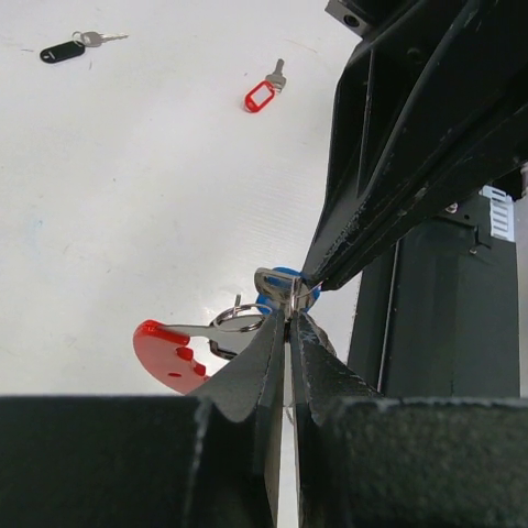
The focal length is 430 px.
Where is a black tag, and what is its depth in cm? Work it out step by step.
Pixel: (67, 50)
Endpoints: (40, 59), (82, 45)
Size in pixels = √((82 − 40)² + (59 − 45)²) = 44 px
Physical size ≈ 4.7 cm
Depth = focal length × physical size ÷ size in pixels = 430 × 4.7 ÷ 44 = 45.9 cm
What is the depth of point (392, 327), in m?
0.40
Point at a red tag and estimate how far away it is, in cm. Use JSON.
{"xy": [263, 92], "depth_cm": 50.0}
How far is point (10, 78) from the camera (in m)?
0.45
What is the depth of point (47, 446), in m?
0.03
